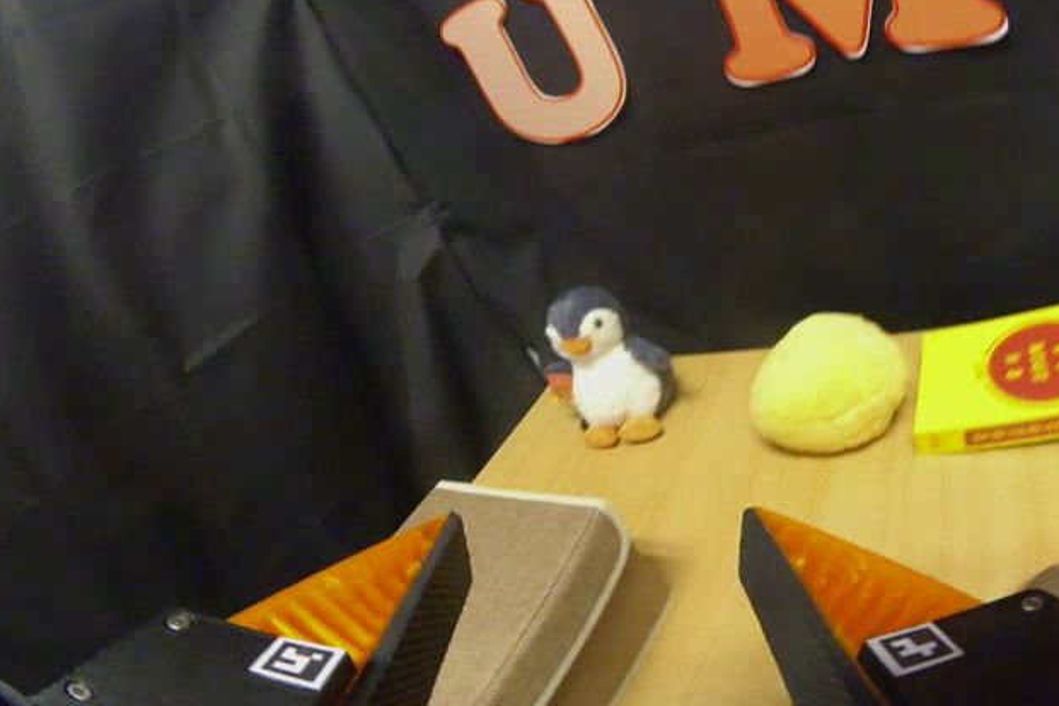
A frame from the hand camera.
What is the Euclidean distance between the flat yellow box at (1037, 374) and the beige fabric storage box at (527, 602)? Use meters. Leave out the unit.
0.544
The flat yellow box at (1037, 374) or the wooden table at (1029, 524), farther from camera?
flat yellow box
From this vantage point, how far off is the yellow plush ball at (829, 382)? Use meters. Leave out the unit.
0.534
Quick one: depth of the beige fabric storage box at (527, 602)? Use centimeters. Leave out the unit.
32.0
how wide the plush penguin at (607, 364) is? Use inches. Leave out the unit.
5.0
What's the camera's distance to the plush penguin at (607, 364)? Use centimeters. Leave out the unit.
70.4
